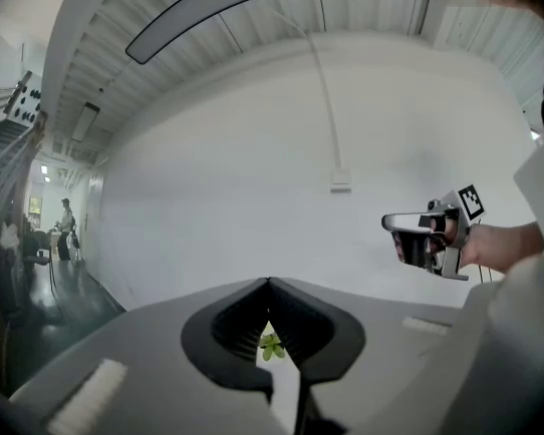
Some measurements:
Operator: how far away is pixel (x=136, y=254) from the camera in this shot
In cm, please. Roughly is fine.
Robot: 108
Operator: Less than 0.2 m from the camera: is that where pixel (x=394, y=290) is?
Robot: No.
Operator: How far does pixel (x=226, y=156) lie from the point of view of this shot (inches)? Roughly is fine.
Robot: 32
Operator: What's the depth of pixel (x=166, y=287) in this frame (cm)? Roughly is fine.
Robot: 93
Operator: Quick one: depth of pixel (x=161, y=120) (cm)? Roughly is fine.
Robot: 112
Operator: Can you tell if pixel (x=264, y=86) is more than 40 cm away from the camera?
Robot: Yes.
